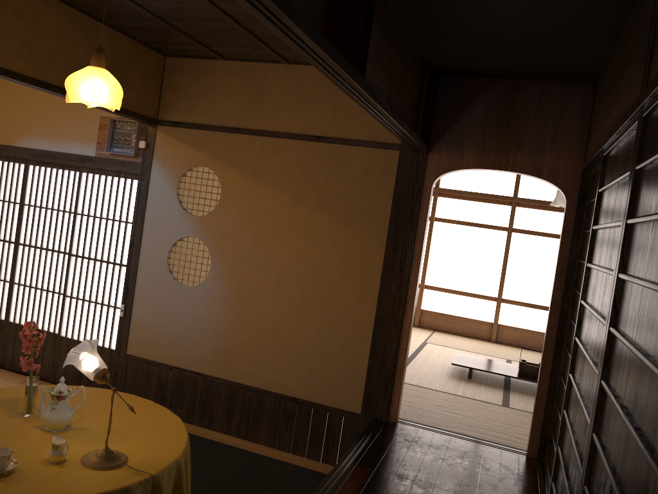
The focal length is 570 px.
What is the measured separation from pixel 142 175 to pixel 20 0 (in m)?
1.75

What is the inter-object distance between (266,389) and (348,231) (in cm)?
143

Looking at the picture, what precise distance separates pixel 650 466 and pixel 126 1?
3.61 metres

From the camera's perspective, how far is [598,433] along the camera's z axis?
6.62 feet

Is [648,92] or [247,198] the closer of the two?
[648,92]

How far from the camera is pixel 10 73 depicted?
349cm

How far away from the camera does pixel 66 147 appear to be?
17.1 ft

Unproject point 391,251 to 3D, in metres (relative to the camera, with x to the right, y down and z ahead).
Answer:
(0.46, 0.16, 4.24)

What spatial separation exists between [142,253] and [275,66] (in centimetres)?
196

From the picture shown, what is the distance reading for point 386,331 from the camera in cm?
424

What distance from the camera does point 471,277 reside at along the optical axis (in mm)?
12126

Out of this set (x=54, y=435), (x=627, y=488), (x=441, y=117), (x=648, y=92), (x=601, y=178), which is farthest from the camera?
(x=441, y=117)

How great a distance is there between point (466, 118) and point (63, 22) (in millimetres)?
2844

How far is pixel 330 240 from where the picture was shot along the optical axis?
4.40 m

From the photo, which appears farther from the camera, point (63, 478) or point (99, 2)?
point (99, 2)

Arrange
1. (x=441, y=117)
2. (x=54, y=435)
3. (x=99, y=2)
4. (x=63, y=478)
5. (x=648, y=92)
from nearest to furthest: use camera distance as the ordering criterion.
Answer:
(x=648, y=92) → (x=63, y=478) → (x=54, y=435) → (x=99, y=2) → (x=441, y=117)

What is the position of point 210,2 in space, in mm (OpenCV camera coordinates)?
(-701, -1348, 3368)

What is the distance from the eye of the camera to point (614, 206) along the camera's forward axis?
2.44 metres

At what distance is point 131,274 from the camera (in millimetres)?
4962

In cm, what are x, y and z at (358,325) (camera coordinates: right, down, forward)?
(22, 72, 432)

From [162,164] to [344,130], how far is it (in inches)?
64.7

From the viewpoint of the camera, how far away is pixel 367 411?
14.0 ft

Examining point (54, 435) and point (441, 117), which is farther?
point (441, 117)
